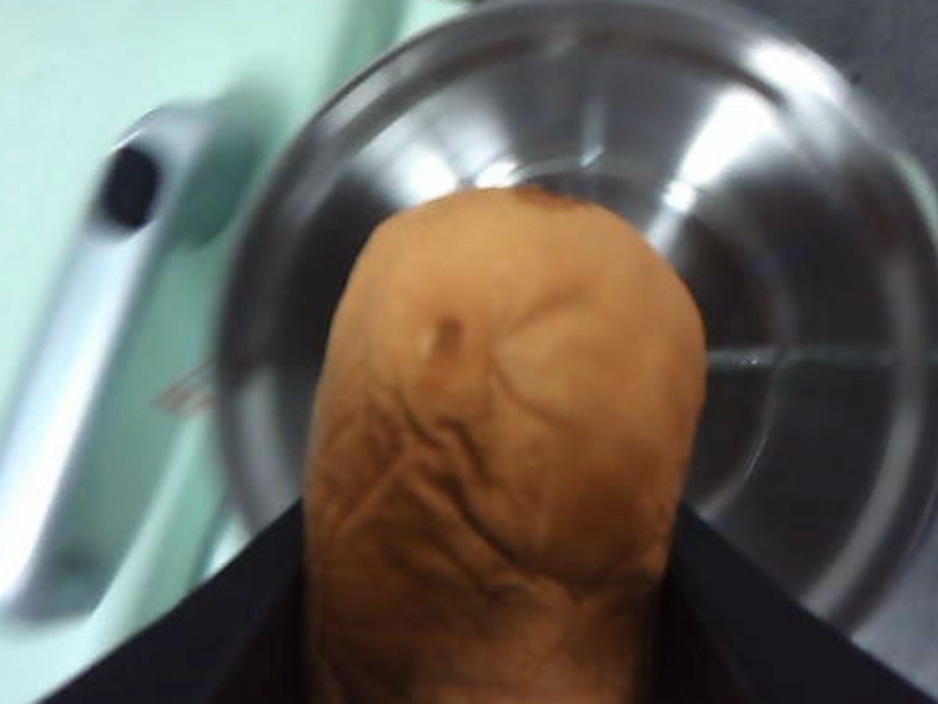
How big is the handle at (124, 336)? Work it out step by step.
True span ≈ 13.9 cm
Edge pixels: (18, 617), (214, 102)
Span in pixels = √((214 − 18)² + (617 − 102)²) = 551 px
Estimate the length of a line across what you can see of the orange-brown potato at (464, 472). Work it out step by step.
True span ≈ 3.9 cm
Edge pixels: (307, 472), (684, 472)
Span in pixels = 684 − 307 = 377 px
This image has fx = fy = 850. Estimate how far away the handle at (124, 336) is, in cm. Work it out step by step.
Depth = focal length × true span ÷ span in pixels = 850 × 13.9 ÷ 551 = 21.4 cm
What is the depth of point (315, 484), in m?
0.089
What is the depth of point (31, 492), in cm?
20.7
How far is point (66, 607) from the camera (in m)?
0.228
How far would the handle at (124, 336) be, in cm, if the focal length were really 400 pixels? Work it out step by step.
Depth = focal length × true span ÷ span in pixels = 400 × 13.9 ÷ 551 = 10.1 cm
